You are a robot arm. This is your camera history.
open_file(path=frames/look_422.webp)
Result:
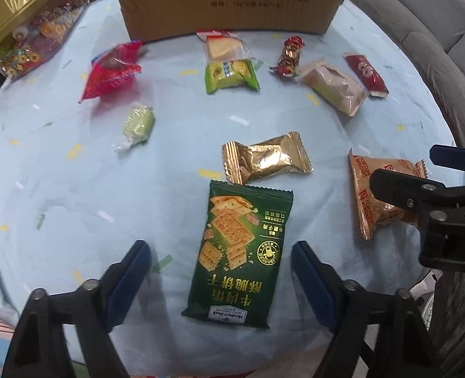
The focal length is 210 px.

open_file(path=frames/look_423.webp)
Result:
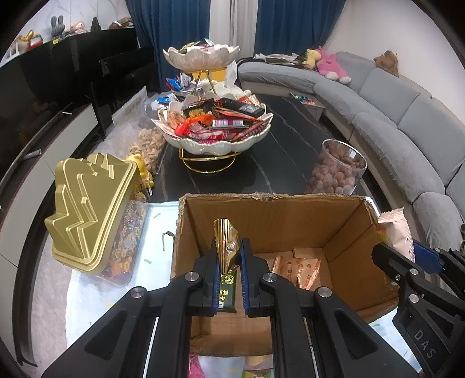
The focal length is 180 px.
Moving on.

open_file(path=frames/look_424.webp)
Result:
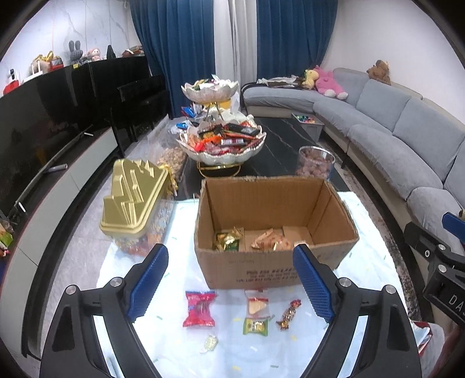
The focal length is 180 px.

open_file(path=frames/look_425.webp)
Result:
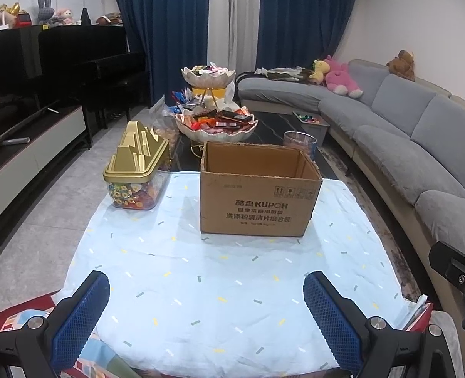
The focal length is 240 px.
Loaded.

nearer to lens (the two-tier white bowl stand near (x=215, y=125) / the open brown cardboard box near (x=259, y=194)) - the open brown cardboard box
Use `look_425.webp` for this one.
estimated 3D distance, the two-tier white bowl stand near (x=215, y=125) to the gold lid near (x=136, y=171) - 334 mm
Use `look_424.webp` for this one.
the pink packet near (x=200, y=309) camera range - 263 mm
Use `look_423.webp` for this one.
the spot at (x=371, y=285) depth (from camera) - 158 mm
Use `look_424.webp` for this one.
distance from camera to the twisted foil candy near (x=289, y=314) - 253 mm
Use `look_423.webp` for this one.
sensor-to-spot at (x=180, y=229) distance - 158 mm
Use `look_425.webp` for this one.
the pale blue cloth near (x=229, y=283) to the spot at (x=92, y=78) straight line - 1802 mm
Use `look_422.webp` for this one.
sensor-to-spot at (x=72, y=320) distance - 48 mm
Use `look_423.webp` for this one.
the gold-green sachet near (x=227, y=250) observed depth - 95 mm
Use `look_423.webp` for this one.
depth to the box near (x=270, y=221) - 214 mm
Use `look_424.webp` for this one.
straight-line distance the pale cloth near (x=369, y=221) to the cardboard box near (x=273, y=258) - 389 mm
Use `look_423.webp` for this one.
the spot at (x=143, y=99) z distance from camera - 399 mm
